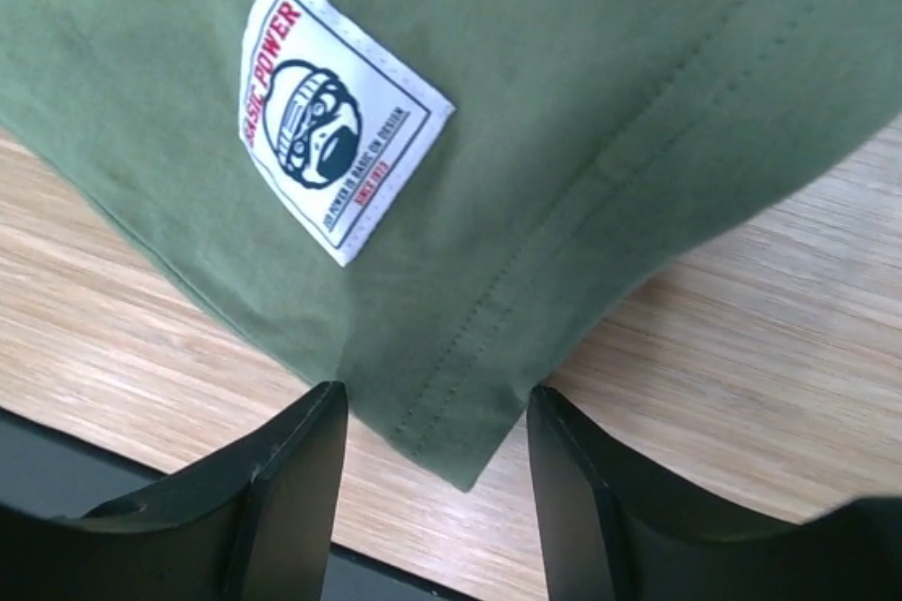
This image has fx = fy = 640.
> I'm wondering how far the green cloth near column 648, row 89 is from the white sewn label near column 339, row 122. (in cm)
I'd say 5.7 centimetres.
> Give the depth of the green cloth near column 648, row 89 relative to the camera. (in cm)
Looks like 10.3 centimetres.
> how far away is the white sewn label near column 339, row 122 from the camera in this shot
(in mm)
Roughly 121 millimetres.
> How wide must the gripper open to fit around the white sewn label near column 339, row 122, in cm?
About 4.1 centimetres across.
